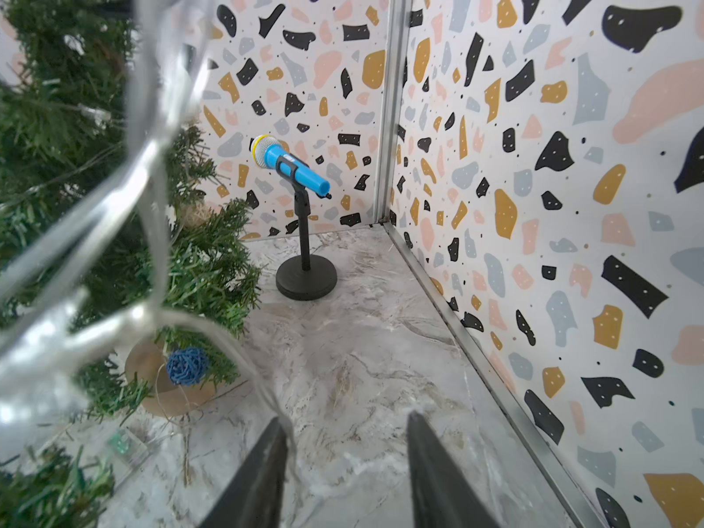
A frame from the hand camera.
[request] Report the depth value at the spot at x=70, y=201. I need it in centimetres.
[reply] ~21.2 centimetres.
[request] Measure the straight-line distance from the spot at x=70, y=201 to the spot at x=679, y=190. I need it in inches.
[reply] ~17.9 inches.
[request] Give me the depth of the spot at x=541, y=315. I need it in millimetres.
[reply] ~361 millimetres.
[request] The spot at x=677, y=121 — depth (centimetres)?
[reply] ~22.5 centimetres.
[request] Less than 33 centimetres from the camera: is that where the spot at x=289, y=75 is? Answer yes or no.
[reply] No.
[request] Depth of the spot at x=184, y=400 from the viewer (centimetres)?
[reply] ~34.0 centimetres.
